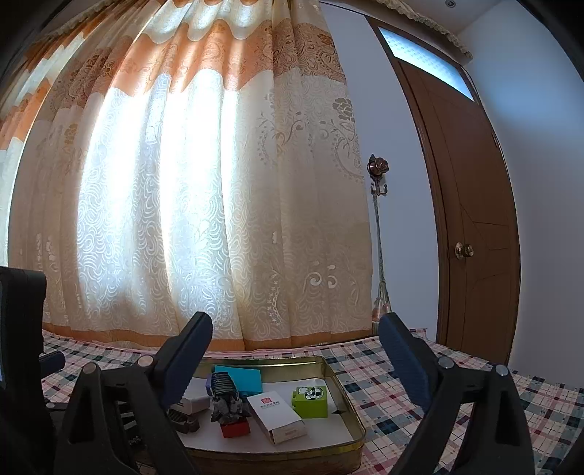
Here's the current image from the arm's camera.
- more distant: the surface at <430, 112> or the teal box located at <241, 378>: The surface at <430, 112>.
- the green cube located at <310, 402> to the gold metal tray located at <338, 392> straight line: 41 millimeters.
- depth to the white carton located at <277, 417>: 196 millimeters.
- the teal box located at <241, 378> distance from the brown door located at <475, 219>: 1015 millimeters.
- which nearer the brown door located at <475, 219> or the green cube located at <310, 402>: The green cube.
- the surface at <281, 288> depth value: 472 millimeters.
- the gold metal tray located at <338, 392> distance to camera: 239 millimeters.
